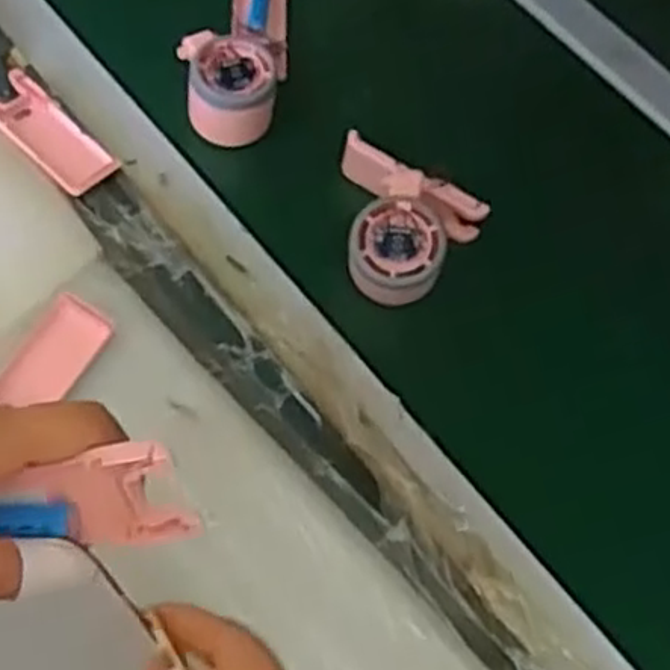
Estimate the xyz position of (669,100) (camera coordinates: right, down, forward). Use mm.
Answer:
(246, -174, 749)

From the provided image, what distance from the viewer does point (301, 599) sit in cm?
53.2

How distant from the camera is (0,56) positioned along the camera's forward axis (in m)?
0.672

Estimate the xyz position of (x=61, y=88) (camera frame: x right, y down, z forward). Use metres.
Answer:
(-0.201, -0.181, 0.705)

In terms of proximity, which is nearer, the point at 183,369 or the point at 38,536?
the point at 38,536

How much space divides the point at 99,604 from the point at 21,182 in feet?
0.892

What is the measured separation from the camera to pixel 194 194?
65.8 cm

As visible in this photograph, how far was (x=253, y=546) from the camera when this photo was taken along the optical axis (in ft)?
1.782

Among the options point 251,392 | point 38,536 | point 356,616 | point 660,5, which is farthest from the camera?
point 660,5

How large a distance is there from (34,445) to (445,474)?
0.307 metres

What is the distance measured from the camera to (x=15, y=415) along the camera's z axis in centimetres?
33.5

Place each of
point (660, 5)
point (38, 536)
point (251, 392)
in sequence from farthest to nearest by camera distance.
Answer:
point (660, 5)
point (251, 392)
point (38, 536)

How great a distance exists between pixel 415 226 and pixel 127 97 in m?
0.242

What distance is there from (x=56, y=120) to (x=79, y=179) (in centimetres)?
5.6

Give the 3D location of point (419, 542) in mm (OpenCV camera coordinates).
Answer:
(47, 117, 564)

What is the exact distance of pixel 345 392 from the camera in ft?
1.948

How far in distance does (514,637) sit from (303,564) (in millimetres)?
124

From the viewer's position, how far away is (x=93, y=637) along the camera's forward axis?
0.499 metres

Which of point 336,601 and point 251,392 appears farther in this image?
point 251,392

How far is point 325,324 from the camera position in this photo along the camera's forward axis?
24.54 inches

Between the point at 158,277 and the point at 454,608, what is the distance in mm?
268

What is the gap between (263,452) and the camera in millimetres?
579
